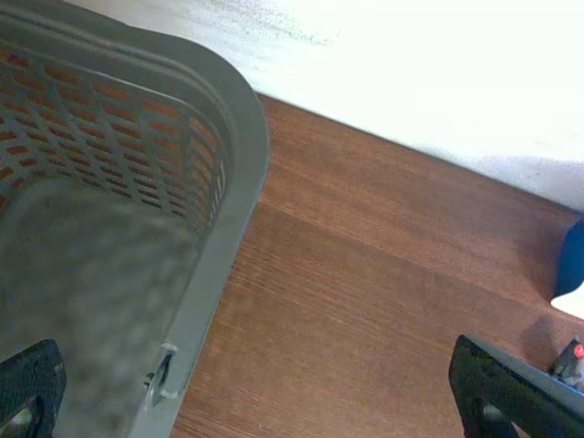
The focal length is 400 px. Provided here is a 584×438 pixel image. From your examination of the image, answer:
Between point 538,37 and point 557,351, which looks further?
point 557,351

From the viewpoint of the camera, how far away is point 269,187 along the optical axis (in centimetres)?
50.0

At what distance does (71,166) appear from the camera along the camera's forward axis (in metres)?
0.40

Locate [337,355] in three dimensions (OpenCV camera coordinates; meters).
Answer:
(0.051, 0.155, 0.452)

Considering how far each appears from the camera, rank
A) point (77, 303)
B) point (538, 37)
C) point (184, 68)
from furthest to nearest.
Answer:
1. point (77, 303)
2. point (538, 37)
3. point (184, 68)

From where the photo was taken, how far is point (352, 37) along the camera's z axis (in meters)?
0.41

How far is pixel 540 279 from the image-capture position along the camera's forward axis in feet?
1.69

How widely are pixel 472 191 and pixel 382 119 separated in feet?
0.51

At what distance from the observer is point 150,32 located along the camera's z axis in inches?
8.76

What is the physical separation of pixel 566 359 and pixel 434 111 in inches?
12.28

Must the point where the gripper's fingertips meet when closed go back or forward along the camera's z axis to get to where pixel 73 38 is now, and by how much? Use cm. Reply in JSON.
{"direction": "forward", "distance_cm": 12.5}

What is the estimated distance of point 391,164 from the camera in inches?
21.06

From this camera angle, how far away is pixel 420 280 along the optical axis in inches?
19.38

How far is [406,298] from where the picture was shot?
48.3 cm

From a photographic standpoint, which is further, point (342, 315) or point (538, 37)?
point (342, 315)

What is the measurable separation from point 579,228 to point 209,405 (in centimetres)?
48.8

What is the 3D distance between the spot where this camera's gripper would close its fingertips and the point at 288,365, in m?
0.37

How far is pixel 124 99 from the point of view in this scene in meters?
0.28

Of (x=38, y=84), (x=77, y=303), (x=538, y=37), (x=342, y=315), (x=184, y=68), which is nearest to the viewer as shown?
(x=184, y=68)

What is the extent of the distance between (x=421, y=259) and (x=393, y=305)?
70 mm

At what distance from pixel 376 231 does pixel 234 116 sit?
0.33 meters

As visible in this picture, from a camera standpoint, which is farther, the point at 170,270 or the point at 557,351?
the point at 557,351

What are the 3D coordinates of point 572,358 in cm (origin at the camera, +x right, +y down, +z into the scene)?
(30.5, 15.3, 45.3)

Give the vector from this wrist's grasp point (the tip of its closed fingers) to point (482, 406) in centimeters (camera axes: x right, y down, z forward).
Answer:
(4.9, 0.6, -0.9)

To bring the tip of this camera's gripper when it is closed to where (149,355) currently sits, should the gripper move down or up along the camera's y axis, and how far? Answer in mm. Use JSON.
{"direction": "down", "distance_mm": 108}

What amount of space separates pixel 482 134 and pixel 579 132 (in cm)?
9.1

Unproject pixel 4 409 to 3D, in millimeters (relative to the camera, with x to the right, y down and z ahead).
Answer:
(-54, 36, 69)
